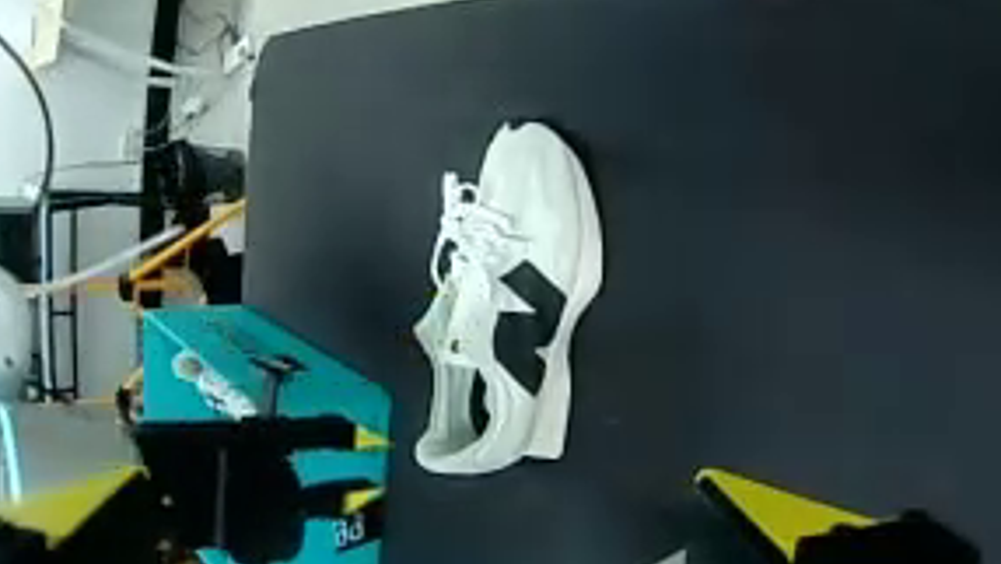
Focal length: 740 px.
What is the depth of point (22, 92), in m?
3.07
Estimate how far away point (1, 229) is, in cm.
268.9
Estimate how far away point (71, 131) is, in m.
3.25
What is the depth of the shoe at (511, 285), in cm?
58.5
